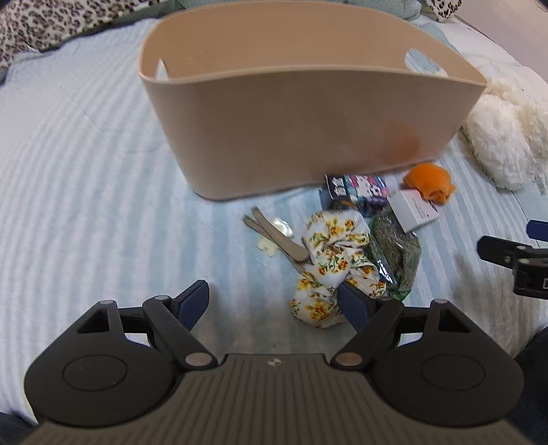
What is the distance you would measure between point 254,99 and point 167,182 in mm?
126

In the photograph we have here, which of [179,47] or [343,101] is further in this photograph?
[179,47]

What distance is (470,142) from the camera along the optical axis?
0.862ft

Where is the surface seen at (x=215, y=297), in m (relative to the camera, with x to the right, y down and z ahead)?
(-0.040, 0.050, 0.166)

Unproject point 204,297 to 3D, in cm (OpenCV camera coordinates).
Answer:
(-3.9, 4.1, 13.3)

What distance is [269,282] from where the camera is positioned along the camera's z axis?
0.572 feet

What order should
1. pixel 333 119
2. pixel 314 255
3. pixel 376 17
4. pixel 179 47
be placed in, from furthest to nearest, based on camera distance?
pixel 376 17, pixel 179 47, pixel 314 255, pixel 333 119

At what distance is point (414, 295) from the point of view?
177 mm

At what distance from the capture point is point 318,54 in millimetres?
280

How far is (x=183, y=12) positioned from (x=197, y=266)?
259 millimetres

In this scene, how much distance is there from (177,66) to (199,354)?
27.5cm

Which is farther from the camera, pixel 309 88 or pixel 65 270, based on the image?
pixel 65 270

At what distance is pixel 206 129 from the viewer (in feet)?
0.43

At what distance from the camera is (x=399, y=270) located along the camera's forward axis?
16.5 centimetres

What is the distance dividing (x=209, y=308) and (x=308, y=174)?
122mm

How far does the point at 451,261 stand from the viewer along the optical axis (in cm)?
19.3

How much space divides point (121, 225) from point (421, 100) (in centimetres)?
24.9

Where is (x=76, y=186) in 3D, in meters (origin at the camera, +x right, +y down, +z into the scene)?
(-0.198, -0.037, 0.197)

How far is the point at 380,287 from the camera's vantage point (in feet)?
0.50

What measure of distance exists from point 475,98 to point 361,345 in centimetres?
22.7

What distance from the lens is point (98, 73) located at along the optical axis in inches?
11.84

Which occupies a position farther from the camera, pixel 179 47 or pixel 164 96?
pixel 179 47

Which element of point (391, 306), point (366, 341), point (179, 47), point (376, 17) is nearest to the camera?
point (366, 341)
